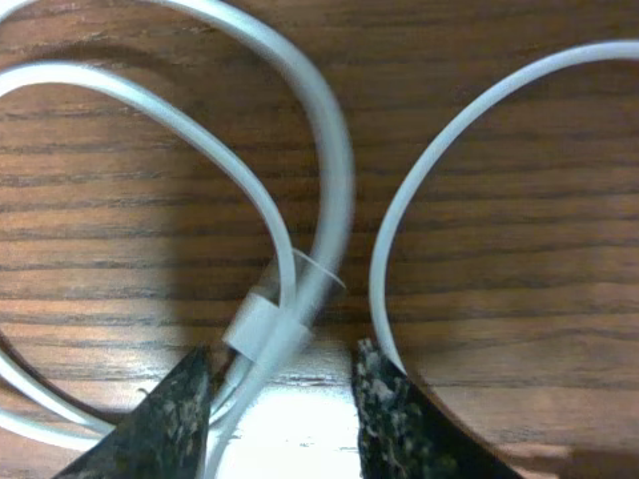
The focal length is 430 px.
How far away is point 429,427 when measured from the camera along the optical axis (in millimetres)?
65

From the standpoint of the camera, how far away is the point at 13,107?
88 millimetres

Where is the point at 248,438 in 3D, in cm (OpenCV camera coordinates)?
(-1.8, 4.9, 10.5)

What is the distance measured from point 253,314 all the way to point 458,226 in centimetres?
4.9

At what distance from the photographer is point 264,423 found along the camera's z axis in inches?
4.11

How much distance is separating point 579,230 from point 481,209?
0.85 inches

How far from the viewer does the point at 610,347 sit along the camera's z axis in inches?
4.08

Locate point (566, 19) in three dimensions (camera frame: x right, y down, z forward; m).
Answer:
(0.048, -0.044, 0.090)

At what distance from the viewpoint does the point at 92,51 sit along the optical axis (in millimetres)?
87

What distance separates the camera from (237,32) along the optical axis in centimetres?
8.8

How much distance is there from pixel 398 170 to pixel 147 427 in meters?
0.07

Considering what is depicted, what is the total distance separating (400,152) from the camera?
3.68 inches

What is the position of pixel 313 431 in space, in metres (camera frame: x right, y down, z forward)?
(-0.002, 0.047, 0.105)

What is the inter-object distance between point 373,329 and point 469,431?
0.04m

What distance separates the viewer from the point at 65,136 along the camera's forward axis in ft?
0.30

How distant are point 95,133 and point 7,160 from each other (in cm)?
2.2

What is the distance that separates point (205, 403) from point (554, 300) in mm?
78

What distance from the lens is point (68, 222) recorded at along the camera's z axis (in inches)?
3.69
